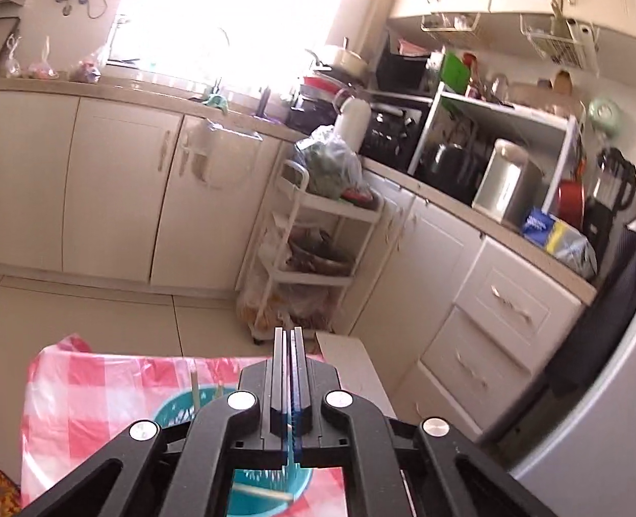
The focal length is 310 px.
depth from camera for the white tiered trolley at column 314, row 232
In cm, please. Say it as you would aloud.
One hundred twenty-four centimetres
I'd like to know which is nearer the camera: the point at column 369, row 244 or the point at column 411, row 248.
The point at column 411, row 248
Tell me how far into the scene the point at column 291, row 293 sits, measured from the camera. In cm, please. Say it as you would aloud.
One hundred twenty-four centimetres
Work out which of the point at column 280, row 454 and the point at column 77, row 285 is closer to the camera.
The point at column 280, row 454
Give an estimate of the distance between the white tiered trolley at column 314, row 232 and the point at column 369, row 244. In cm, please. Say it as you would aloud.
Twenty-two centimetres
